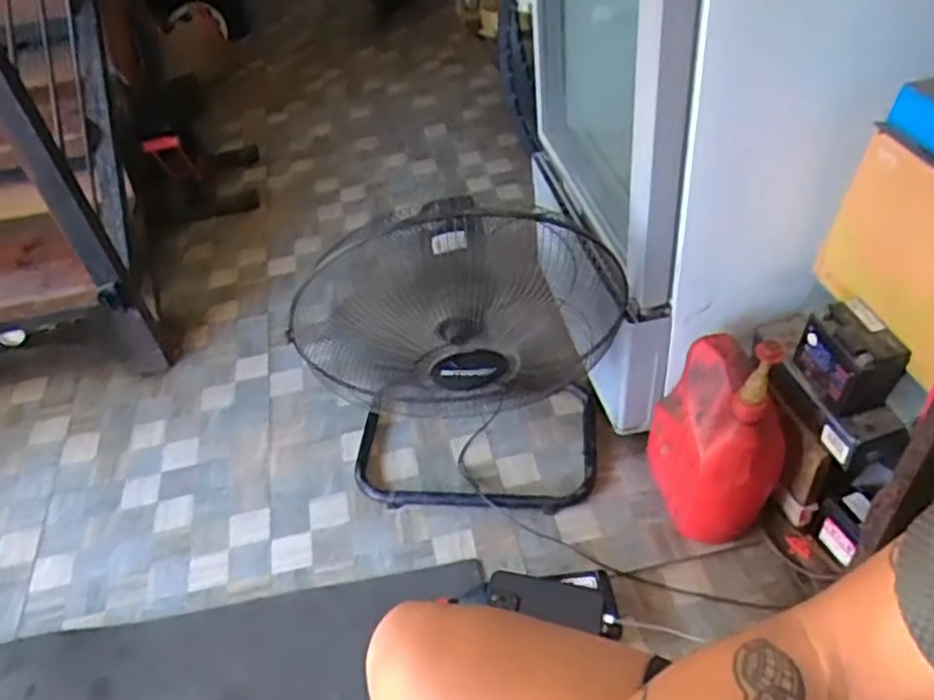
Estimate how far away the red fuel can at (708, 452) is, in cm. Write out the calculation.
Edges: (731, 336), (699, 542)
True span ~ 30.7 cm
Apparent span = sqrt((731 - 699)**2 + (542 - 336)**2) = 208 px
Focal length ~ 740 px
Distance from the camera = focal length * true span / apparent span = 740 * 30.7 / 208 = 109.2 cm
